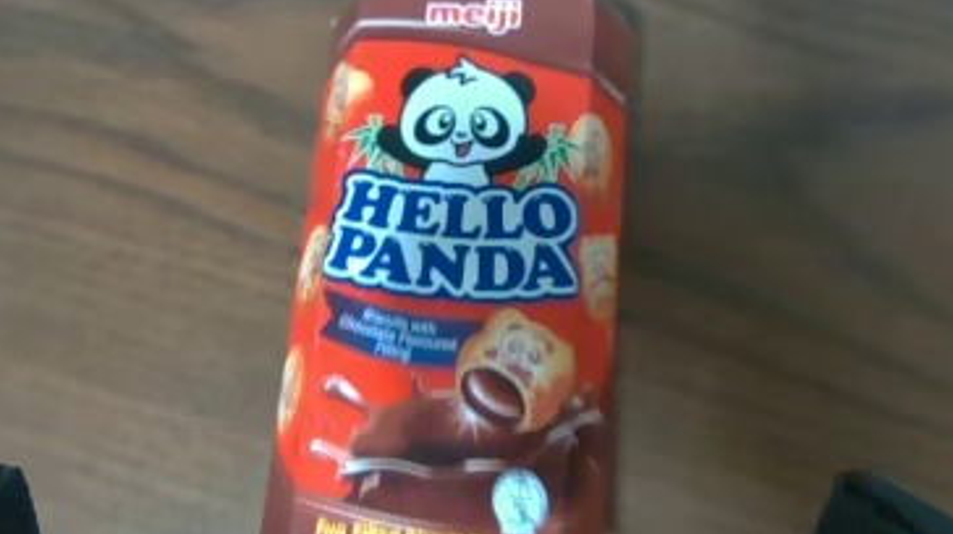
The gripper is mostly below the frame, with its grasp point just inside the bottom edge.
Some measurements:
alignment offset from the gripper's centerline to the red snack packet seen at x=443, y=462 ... right: 1cm / down: 6cm
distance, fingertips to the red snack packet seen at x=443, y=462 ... 9cm
